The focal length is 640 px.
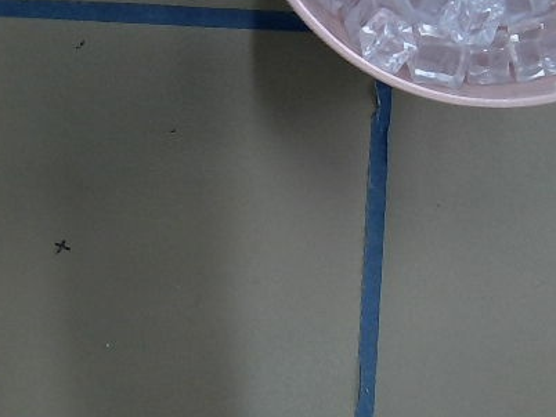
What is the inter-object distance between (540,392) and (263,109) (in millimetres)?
216

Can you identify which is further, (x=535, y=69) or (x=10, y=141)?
(x=10, y=141)

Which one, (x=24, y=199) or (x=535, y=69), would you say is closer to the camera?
(x=535, y=69)

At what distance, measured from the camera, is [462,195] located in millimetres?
337

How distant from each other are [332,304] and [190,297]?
77mm

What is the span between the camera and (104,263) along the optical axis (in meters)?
0.351

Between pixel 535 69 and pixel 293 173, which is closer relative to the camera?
pixel 535 69

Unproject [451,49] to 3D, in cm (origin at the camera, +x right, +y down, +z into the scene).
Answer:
(7.6, -7.0, 27.6)

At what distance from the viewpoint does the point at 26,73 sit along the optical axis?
0.343m

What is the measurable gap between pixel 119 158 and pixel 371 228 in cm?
13.9

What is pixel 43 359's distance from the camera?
1.171 feet

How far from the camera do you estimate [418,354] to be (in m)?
0.346

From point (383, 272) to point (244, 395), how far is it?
102mm

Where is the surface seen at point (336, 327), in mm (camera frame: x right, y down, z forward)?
(32, 65, 347)

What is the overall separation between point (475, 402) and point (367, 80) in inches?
7.29

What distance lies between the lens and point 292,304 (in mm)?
347

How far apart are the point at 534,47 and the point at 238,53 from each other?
14.8cm

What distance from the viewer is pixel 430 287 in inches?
13.50

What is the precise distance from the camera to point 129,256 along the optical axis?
0.349 m

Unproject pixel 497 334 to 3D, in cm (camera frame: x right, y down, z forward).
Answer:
(11.9, 6.9, 34.3)

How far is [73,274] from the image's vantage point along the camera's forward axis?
0.352 m
